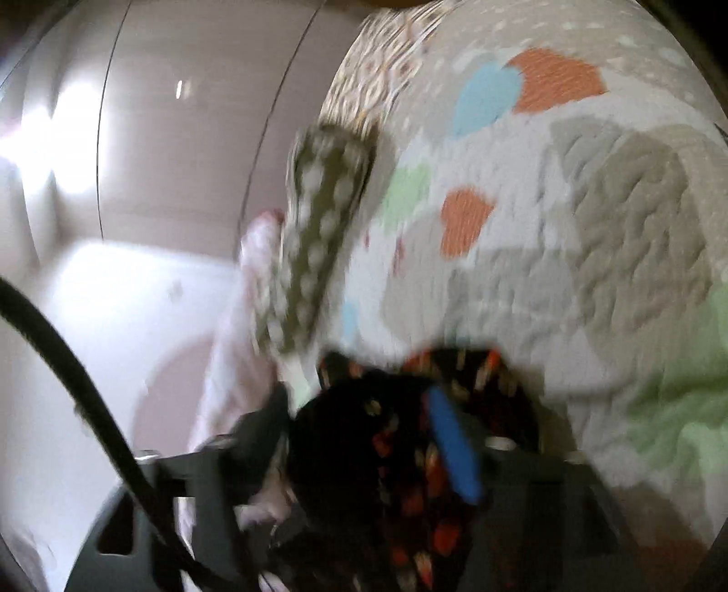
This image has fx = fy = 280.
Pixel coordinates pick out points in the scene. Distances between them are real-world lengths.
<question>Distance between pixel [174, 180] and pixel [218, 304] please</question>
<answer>1035 mm.</answer>
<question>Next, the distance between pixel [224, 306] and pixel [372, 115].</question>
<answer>1891 mm.</answer>
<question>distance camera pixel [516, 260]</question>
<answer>148 mm.</answer>
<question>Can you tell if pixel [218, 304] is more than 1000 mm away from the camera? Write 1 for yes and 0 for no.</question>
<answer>1</answer>
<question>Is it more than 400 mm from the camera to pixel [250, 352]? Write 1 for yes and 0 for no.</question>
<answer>1</answer>
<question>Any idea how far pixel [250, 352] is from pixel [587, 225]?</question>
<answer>746 mm.</answer>
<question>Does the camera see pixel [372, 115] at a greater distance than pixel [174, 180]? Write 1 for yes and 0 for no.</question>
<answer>0</answer>
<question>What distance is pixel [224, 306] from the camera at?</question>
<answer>1962 mm.</answer>
